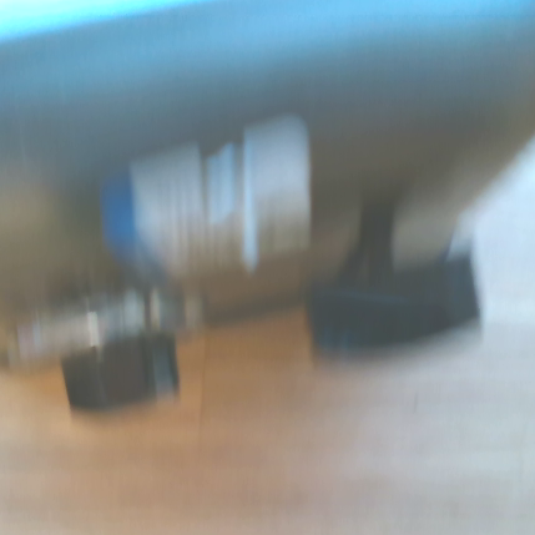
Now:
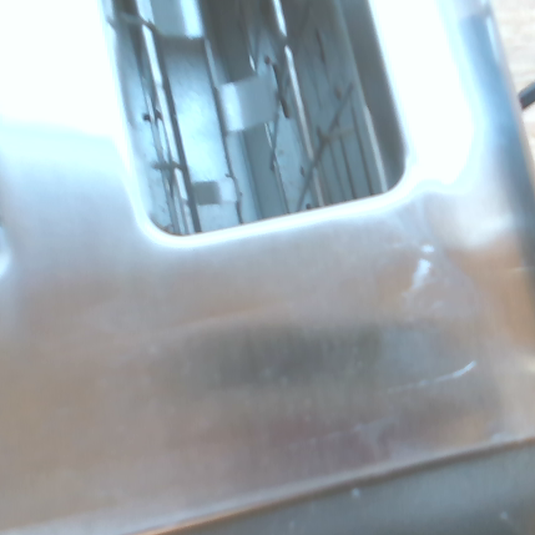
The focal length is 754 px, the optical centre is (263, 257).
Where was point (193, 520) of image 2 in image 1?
out of view
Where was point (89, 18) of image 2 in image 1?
out of view
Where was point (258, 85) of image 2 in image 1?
out of view
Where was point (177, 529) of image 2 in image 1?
out of view
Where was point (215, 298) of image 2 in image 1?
out of view
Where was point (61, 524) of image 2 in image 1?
out of view
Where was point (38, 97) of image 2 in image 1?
out of view
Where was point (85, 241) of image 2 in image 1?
out of view
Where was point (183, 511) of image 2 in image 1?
out of view
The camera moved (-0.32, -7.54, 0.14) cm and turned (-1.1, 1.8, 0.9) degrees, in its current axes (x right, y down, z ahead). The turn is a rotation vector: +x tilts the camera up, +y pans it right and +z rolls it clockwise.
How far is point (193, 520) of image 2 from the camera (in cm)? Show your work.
Match in image 1: out of view, so can't triangulate
Depth by eye ≈ 9.2 cm
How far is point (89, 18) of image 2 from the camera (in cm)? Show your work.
Match in image 1: out of view, so can't triangulate
Depth by eye ≈ 10.1 cm
